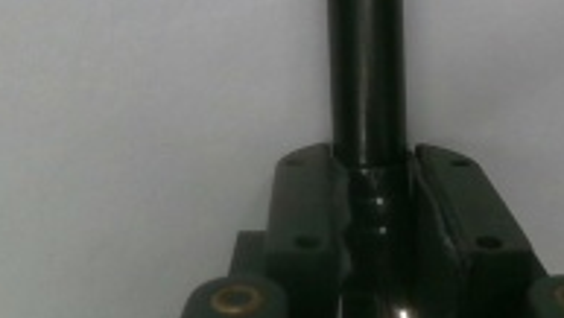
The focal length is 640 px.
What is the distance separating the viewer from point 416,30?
4.14 inches

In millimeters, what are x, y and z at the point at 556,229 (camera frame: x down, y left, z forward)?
(12, -48, 108)

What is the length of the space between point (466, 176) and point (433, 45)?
3.1cm

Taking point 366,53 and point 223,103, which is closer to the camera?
point 366,53

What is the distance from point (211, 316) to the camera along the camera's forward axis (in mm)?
67

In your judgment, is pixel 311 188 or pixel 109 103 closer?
pixel 311 188

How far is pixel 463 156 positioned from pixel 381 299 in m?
0.031

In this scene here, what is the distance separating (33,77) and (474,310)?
0.255 feet

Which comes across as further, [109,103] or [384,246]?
[109,103]

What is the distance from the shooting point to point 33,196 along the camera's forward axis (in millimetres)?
107

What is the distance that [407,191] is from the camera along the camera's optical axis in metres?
0.084

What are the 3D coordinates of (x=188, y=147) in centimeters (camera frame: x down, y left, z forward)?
(-0.2, 1.5, 10.7)

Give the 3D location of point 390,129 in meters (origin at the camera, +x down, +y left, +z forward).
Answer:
(-0.004, -0.014, 0.083)

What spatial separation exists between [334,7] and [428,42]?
1.17 inches

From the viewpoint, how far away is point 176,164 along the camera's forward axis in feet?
0.351

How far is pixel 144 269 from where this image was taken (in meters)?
0.109

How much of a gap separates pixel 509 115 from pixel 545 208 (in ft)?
0.058

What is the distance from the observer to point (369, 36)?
80 millimetres

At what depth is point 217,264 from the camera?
0.108m

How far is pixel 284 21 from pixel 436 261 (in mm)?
49

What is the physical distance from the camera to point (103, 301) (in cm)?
10.9
